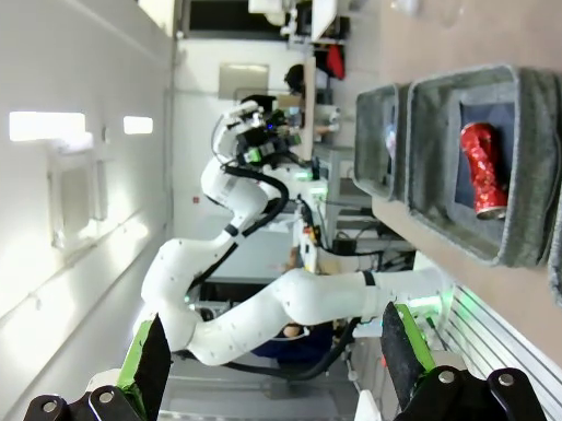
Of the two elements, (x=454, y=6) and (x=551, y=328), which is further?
(x=454, y=6)

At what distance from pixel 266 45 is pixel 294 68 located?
3.625 meters

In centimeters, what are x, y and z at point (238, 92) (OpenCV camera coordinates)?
(-61.1, -174.8, 573.2)

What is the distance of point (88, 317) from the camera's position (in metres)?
2.898

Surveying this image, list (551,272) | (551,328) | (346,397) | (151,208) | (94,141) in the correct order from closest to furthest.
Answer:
(551,272), (551,328), (94,141), (346,397), (151,208)

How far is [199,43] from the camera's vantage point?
220.75 inches

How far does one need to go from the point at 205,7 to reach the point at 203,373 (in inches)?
206.20

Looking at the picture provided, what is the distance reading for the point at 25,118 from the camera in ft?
6.644

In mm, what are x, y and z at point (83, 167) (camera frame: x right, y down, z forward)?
(-1551, -341, 2883)

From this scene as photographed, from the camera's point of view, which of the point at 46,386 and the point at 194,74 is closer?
the point at 46,386

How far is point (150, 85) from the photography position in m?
4.521

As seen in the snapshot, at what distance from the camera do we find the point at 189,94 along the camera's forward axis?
5.617 m

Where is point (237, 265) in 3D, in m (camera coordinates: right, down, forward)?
(-0.568, 0.723, 5.243)

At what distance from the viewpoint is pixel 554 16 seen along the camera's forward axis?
34.1 cm

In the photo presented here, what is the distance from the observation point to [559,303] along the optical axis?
0.869 ft

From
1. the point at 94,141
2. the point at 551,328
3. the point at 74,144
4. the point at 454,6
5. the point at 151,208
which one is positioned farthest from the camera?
the point at 151,208

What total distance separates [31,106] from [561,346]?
8.708 feet

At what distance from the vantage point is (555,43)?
348 mm

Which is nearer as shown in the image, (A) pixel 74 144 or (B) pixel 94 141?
(A) pixel 74 144

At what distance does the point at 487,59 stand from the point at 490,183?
200 mm

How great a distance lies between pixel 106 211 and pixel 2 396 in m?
1.864

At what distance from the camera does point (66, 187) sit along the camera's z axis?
259.1 cm

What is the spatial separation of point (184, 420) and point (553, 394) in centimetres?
377.9
